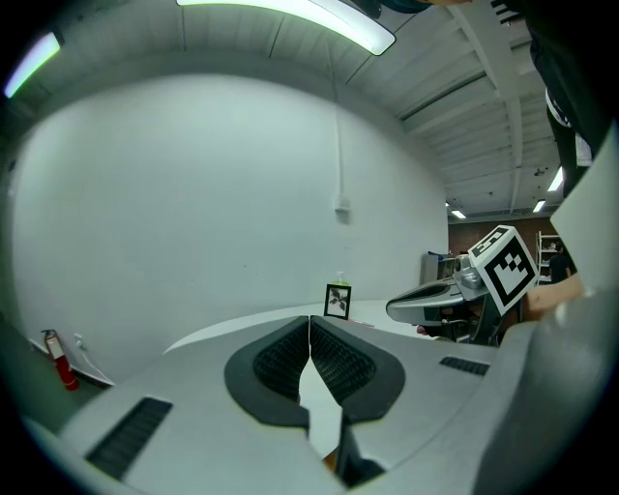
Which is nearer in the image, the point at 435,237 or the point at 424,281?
the point at 424,281

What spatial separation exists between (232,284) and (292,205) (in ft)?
1.637

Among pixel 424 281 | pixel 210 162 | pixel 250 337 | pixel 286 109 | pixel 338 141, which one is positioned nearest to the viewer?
pixel 250 337

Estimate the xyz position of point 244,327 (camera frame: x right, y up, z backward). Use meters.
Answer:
(-0.249, -0.335, -0.511)

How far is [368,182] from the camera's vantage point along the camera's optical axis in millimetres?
966

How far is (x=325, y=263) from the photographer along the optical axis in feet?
2.720

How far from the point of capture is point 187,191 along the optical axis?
0.557 meters

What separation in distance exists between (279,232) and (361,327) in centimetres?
68.1

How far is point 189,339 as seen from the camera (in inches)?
14.32

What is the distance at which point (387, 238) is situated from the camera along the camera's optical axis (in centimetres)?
103.1

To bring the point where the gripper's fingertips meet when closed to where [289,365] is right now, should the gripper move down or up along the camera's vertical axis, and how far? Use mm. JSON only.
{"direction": "down", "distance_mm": 21}

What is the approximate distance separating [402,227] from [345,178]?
0.669 meters

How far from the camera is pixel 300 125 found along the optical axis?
776mm

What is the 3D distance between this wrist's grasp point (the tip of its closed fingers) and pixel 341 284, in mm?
585

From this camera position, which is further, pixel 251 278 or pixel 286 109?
pixel 286 109

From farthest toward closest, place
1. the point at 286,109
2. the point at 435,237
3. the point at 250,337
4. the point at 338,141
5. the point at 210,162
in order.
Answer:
the point at 435,237 → the point at 338,141 → the point at 286,109 → the point at 210,162 → the point at 250,337

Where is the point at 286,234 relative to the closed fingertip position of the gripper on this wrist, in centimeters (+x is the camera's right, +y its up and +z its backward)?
(-11.1, 9.9, -63.6)

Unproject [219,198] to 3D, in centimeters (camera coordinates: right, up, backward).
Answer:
(-41.4, 21.1, -61.9)

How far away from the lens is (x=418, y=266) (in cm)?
121.2

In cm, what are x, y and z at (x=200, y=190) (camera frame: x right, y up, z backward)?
(-50.0, 24.7, -58.3)

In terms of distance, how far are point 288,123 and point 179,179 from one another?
0.691m

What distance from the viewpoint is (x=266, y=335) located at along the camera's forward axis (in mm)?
72

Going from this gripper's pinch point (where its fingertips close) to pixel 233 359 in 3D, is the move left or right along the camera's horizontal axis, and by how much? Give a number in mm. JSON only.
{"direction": "left", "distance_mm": 39}

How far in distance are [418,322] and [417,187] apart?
64.01 inches

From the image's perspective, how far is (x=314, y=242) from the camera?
80.5cm

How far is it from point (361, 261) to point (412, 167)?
3.965ft

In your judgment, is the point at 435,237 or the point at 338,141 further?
the point at 435,237
